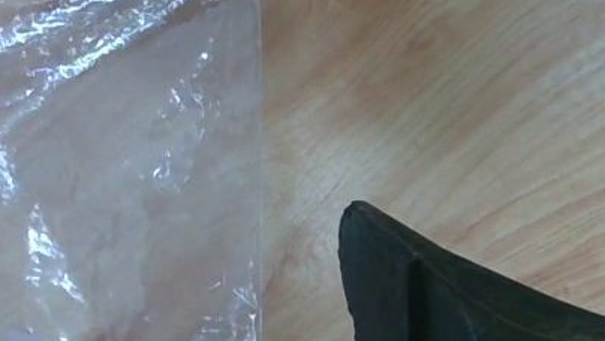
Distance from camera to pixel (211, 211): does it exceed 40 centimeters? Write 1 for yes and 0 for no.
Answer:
0
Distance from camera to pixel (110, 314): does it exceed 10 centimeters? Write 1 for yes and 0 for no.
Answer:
1
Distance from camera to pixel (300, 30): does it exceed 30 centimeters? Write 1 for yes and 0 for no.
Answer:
0
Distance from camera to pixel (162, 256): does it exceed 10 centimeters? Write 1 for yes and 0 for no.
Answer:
1
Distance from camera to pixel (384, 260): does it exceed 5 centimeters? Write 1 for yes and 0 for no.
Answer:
1
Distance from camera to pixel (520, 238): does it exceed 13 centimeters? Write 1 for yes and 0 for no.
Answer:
1
